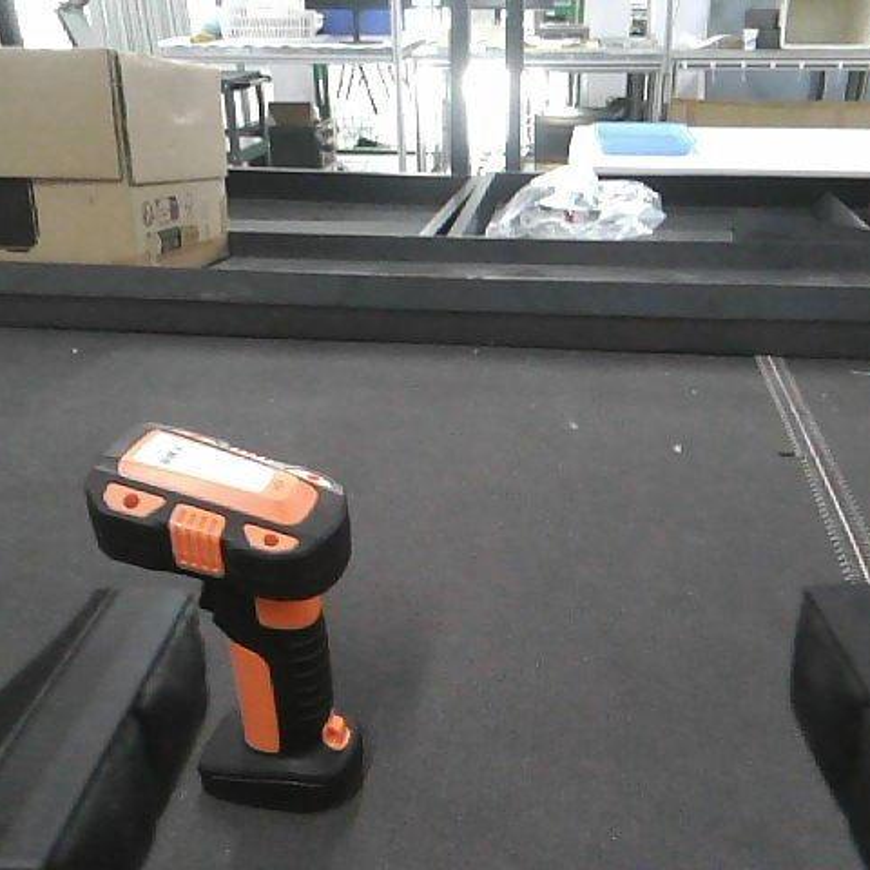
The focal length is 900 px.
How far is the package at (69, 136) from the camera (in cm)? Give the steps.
Physical size ~ 22.2 cm
Edges: (69, 51), (69, 260)
Size in pixels = 260 - 51 = 209 px
Distance from the camera = focal length * physical size / size in pixels = 900 * 22.2 / 209 = 95.6 cm
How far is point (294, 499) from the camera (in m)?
0.379
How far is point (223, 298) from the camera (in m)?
0.986
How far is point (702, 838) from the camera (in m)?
0.423
